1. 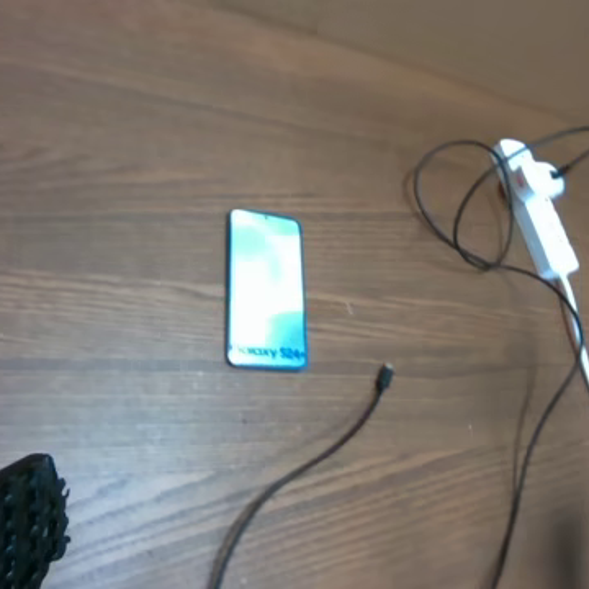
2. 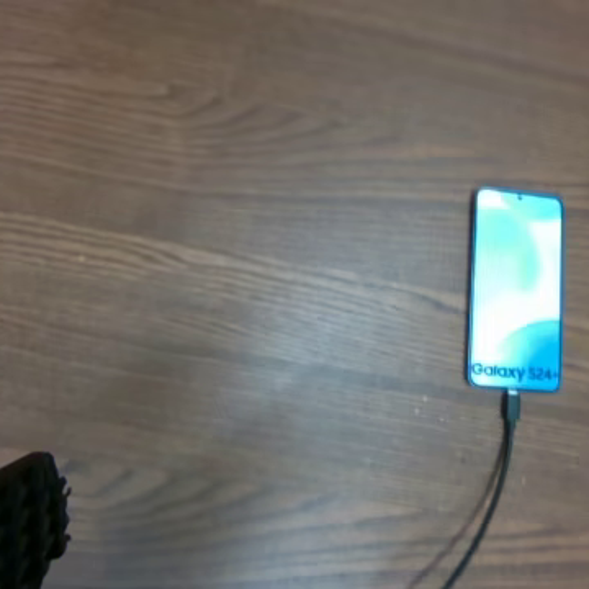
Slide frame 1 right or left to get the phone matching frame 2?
right

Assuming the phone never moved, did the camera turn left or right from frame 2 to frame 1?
right

